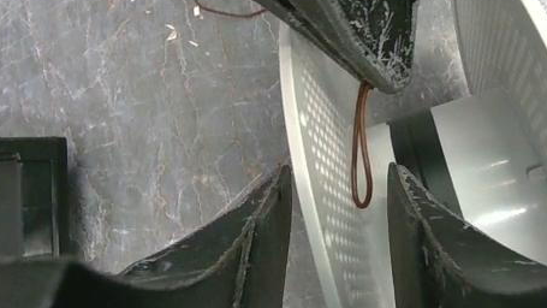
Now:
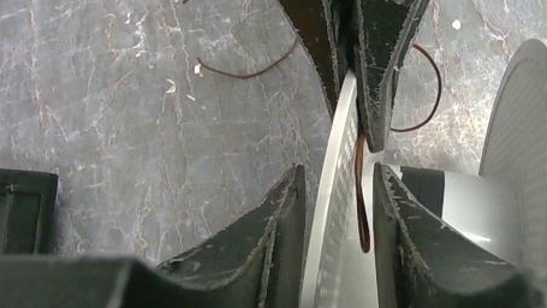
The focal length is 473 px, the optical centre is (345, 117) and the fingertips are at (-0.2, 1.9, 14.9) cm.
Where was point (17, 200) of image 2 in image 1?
[27, 168]
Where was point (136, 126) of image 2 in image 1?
[140, 79]
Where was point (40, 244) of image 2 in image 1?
[58, 210]
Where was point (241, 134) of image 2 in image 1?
[250, 80]
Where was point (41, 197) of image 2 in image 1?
[51, 163]
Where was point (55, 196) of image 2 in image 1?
[68, 159]
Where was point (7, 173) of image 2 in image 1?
[13, 142]
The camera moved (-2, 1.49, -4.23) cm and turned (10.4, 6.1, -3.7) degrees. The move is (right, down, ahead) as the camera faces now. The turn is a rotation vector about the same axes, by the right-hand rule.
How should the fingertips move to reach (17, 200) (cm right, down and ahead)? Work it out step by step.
Same point in image 1: (27, 168)
Lens distortion: small
Corrected for the turn = (27, 168) rotated by (-10.4, -6.1, 3.7) degrees = (-71, 241)
Shift in x = -71 - 17 = -88 px
Pixels from centre = -71 - 345 = -416 px
Depth = (focal length * move right - pixels from centre * move ahead) / shift = (473 * (-2) - (-416) * (-4.23)) / (-88) = (-946 - 1759.68) / (-88) = -2705.68 / (-88) = 30.7 cm
Right of the camera ~ -21.6 cm
Down from the camera ~ 5.5 cm
Offset = (right, down, depth) - fingertips = (-21.6, 5.5, 30.7) - (-0.2, 1.9, 14.9) = (-21.4, 3.6, 15.8) cm
Between the fingers? no
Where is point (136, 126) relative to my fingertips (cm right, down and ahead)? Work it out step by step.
Same point in image 1: (140, 79)
Lens distortion: small
Corrected for the turn = (140, 79) rotated by (-10.4, -6.1, 3.7) degrees = (77, 150)
Shift in x = 77 - 136 = -59 px
Pixels from centre = 77 - 345 = -268 px
Depth = (focal length * move right - pixels from centre * move ahead) / shift = (473 * (-2) - (-268) * (-4.23)) / (-59) = (-946 - 1133.64) / (-59) = -2079.64 / (-59) = 35.2 cm
Right of the camera = (x - centre x) * depth / focal length = (136 - 345) * 35.2 / 473 = -15.6 cm
Down from the camera = (y - centre y) * depth / focal length = (126 - 117) * 35.2 / 473 = 0.7 cm
Offset = (right, down, depth) - fingertips = (-15.6, 0.7, 35.2) - (-0.2, 1.9, 14.9) = (-15.4, -1.2, 20.3) cm
Between the fingers? no
